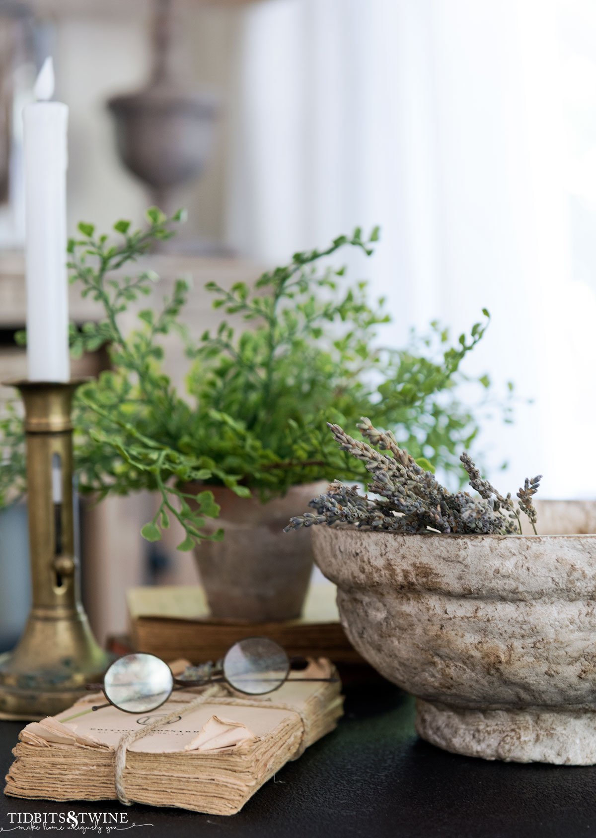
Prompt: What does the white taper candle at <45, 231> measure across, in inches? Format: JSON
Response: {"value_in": 0.9}

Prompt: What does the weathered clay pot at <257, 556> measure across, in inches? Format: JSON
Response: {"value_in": 3.8}

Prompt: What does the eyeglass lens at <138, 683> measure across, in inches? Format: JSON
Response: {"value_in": 1.6}

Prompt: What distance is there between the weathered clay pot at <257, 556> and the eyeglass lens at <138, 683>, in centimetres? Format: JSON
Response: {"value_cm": 16.5}

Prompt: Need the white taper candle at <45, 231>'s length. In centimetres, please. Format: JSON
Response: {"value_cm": 20.3}

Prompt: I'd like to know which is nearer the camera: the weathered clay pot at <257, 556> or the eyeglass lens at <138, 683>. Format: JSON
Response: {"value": "eyeglass lens"}

